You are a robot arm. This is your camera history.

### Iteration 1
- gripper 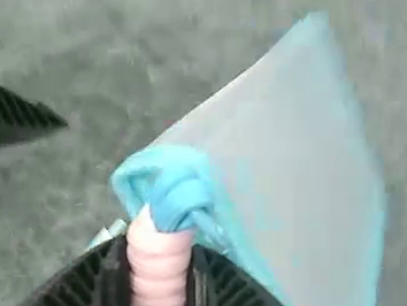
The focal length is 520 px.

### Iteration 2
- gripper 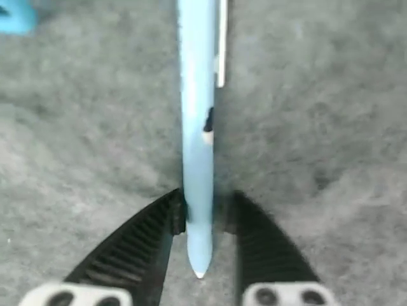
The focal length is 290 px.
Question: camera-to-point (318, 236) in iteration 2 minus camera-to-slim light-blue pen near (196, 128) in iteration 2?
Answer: 2.9 cm

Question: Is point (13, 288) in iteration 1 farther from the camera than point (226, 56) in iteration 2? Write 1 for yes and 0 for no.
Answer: 1

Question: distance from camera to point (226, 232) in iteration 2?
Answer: 14.1 cm

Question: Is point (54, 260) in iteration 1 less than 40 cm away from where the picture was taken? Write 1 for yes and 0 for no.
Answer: 1

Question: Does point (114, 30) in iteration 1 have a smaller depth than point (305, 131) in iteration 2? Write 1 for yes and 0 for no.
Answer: 0

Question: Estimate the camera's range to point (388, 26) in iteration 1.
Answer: 37.2 cm

